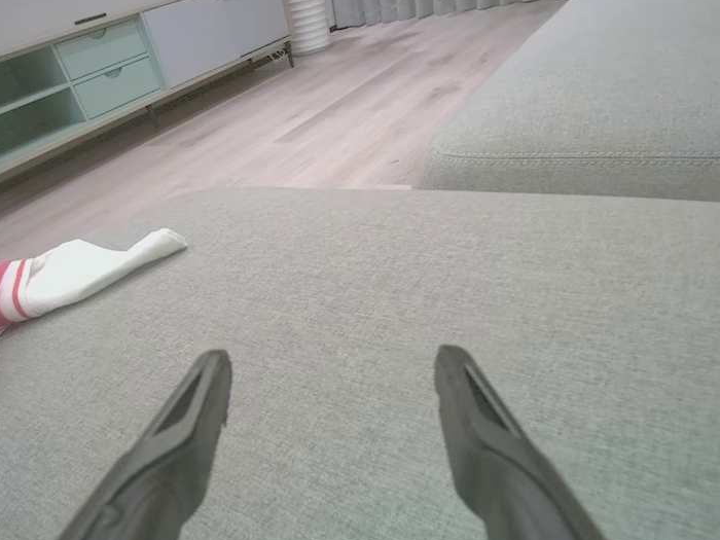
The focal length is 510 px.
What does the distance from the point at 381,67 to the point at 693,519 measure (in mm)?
2655

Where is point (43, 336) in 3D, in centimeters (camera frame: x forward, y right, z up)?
(30.3, -19.9, -4.1)

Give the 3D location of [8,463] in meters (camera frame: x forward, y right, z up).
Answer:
(0.213, -0.162, -0.088)

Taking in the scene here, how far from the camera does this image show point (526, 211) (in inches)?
12.96

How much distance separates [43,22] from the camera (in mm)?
2173

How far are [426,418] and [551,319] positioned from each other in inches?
2.94

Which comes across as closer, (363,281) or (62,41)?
(363,281)

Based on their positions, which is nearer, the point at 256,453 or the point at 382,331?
the point at 256,453

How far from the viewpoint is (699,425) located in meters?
0.162

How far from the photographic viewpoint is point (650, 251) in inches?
10.11

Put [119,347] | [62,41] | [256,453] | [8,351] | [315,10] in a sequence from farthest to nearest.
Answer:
[315,10] > [62,41] > [8,351] > [119,347] > [256,453]

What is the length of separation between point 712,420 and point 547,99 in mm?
454

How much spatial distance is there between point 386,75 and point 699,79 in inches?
81.46

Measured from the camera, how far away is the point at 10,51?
1.796 meters

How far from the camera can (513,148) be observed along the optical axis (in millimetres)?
518

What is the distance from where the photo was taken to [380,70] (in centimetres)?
253.8

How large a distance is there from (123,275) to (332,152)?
1363mm

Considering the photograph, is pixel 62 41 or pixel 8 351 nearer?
pixel 8 351

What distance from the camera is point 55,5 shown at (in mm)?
2205

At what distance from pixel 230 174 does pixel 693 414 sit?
5.406 ft

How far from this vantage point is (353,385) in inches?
8.16

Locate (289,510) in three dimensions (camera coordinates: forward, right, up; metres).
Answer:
(0.163, -0.024, -0.082)

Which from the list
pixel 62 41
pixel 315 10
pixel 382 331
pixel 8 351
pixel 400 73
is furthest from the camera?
pixel 315 10
